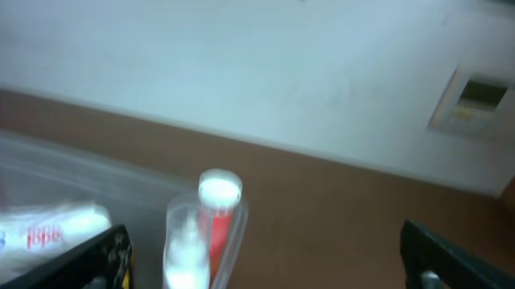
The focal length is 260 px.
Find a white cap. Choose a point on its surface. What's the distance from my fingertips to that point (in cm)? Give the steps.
Where the fingertips would meet: at (254, 239), depth ≈ 9.5 cm
White cap: at (220, 183), depth ≈ 21.4 cm
Ahead = object depth − fingertip depth = 21.4 − 9.5 = 11.9 cm
Right of the fingertips ≈ -2.8 cm
Down from the fingertips ≈ -0.2 cm
Total distance = √(ahead² + right² + down²) = √(11.9² + (-2.8)² + (-0.2)²) = 12.2 cm
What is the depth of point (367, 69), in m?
0.56
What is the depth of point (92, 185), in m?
0.40
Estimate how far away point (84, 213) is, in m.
0.28
